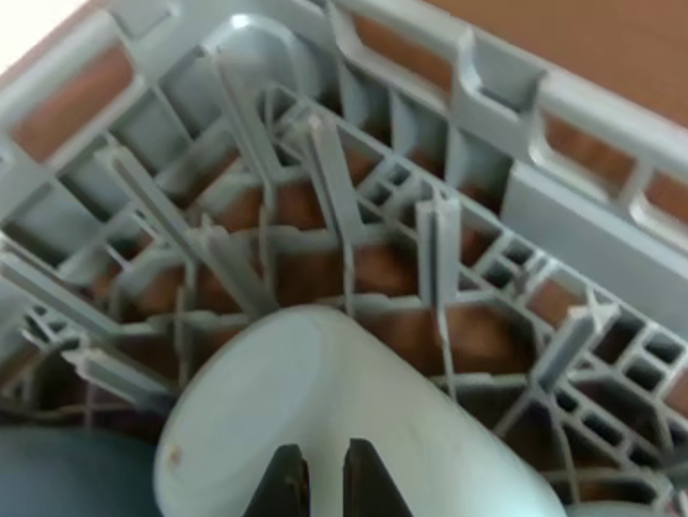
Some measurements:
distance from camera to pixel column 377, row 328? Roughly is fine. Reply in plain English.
25 cm from the camera.
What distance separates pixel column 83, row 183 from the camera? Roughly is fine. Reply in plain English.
It's roughly 27 cm from the lens.
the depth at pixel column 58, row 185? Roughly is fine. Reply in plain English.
Close to 26 cm.
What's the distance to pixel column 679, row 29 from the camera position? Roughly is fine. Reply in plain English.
23 cm from the camera.
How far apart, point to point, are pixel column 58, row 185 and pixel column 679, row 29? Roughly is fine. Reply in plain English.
Approximately 27 cm.
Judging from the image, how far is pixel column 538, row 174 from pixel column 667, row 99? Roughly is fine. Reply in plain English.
Approximately 8 cm.
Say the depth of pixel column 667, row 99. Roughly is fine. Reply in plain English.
Somewhere near 25 cm.
